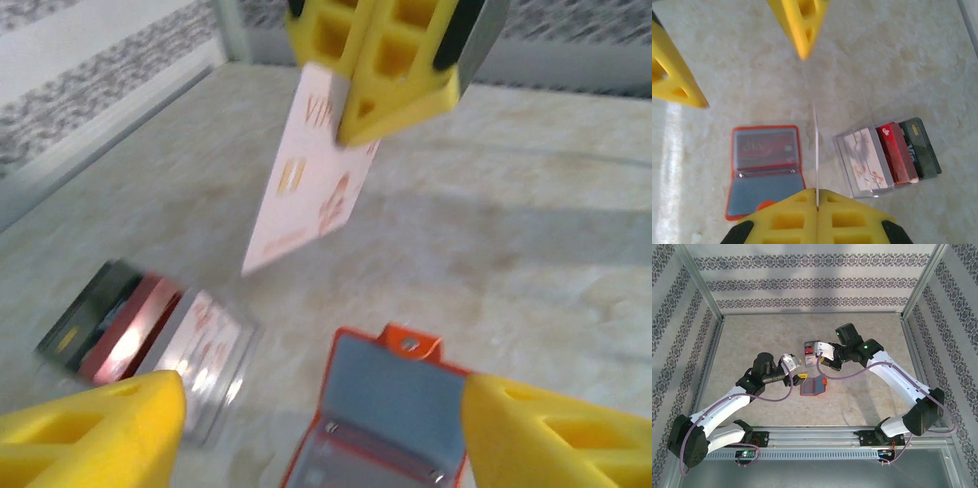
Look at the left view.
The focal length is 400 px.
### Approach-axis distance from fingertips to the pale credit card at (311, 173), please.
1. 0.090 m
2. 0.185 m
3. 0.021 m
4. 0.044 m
4. 0.044 m

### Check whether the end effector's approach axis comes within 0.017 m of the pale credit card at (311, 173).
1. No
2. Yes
1. No

